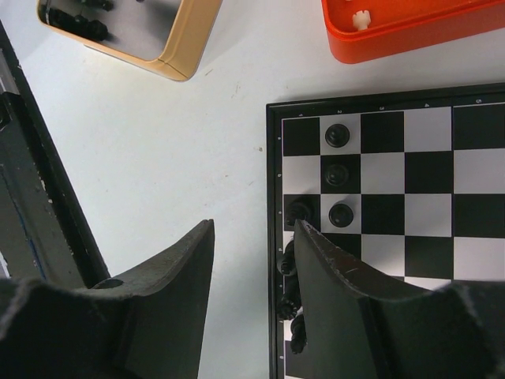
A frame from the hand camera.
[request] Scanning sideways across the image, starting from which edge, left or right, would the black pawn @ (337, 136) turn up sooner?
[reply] Right
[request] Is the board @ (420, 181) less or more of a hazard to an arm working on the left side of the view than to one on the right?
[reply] Less
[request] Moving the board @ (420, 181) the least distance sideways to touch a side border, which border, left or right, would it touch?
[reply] Right
